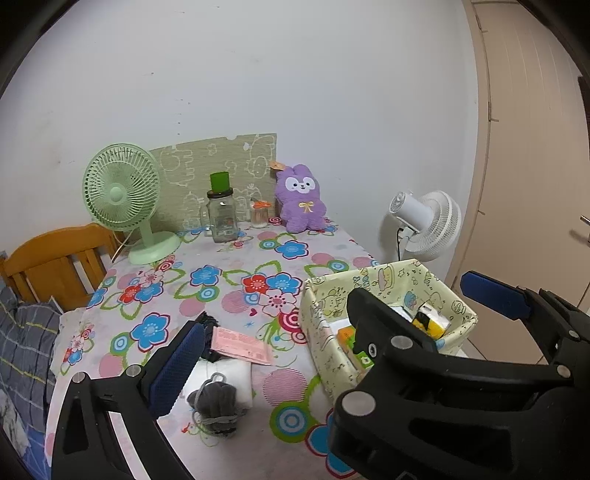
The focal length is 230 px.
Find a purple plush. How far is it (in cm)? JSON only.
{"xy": [298, 189], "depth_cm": 63.9}
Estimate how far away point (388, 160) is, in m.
0.783
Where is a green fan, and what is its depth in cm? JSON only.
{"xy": [121, 177], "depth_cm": 36.0}
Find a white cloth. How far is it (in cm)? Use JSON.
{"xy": [236, 370], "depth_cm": 25.7}
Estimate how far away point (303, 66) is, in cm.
53.0
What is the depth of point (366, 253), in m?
0.554
